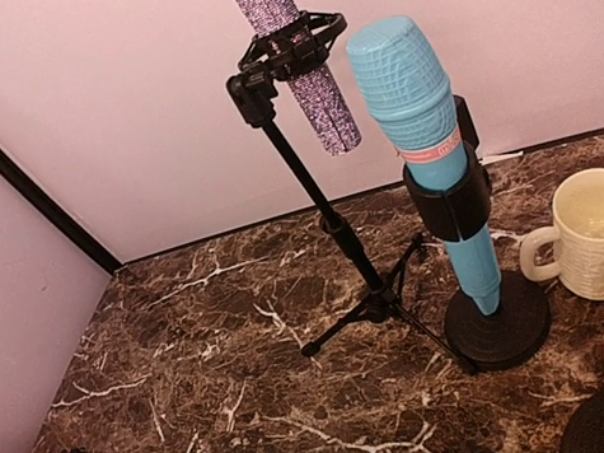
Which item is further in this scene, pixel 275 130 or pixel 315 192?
pixel 315 192

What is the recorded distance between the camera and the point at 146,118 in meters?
0.66

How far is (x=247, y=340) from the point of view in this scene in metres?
0.57

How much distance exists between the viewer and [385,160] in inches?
24.87

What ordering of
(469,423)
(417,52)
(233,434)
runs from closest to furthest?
1. (417,52)
2. (469,423)
3. (233,434)

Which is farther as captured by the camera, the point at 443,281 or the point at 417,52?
the point at 443,281

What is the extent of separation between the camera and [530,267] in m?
0.38

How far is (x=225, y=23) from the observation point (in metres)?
0.52

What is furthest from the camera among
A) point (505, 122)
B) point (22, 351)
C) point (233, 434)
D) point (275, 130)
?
point (22, 351)

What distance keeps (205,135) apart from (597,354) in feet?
1.96

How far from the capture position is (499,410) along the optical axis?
1.111ft

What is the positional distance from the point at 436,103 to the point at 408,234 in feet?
1.21

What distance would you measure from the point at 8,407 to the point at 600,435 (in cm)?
92.8

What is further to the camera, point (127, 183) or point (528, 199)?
point (127, 183)

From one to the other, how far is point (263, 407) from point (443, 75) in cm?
41.2

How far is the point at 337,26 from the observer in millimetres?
318

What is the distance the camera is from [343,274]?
561 mm

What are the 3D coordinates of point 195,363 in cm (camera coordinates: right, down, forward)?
(-15.1, 19.3, 58.4)

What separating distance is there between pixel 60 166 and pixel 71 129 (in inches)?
4.62

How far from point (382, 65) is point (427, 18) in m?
0.35

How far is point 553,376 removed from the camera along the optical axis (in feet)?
1.09

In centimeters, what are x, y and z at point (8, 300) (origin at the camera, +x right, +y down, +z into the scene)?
(-59.5, 14.3, 73.5)

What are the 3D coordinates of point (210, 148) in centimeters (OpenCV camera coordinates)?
(-14.5, -12.6, 67.7)
